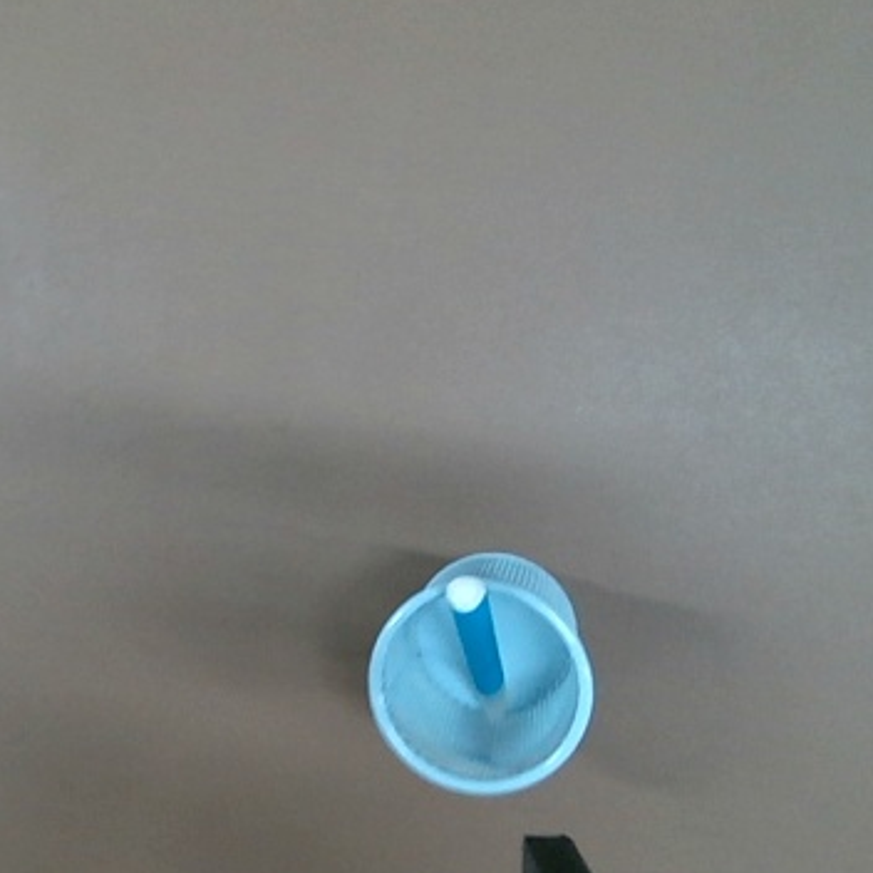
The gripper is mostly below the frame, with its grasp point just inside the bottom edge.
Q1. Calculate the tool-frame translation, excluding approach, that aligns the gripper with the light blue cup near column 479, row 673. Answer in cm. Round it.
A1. To center the light blue cup near column 479, row 673 on the tool axis, the gripper moves 10 centimeters right and 5 centimeters down.

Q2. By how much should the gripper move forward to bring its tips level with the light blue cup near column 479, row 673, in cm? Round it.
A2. Looks like 28 centimeters.

